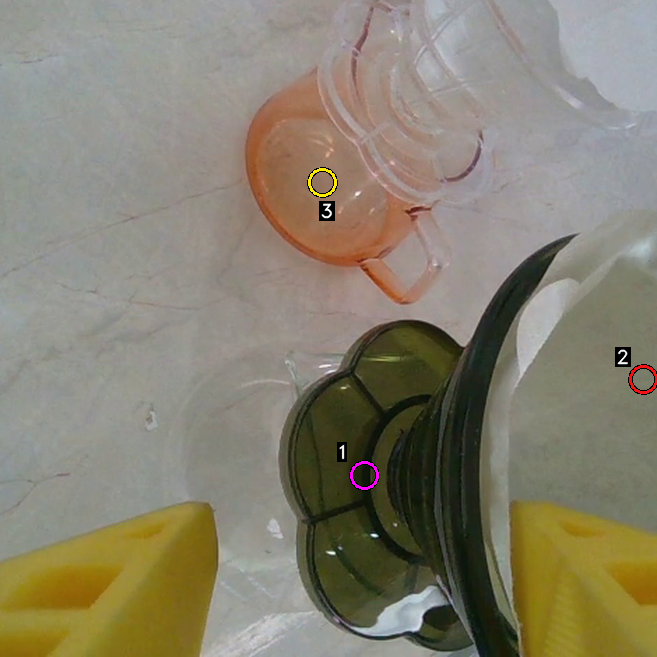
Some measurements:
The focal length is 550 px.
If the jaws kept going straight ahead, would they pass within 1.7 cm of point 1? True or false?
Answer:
false
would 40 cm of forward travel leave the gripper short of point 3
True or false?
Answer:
false
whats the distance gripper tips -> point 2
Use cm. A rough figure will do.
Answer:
approximately 9 cm
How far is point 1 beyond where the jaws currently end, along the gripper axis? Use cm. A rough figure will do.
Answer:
approximately 5 cm
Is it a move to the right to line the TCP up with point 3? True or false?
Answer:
false
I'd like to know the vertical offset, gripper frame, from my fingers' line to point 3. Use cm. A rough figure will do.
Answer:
1 cm up
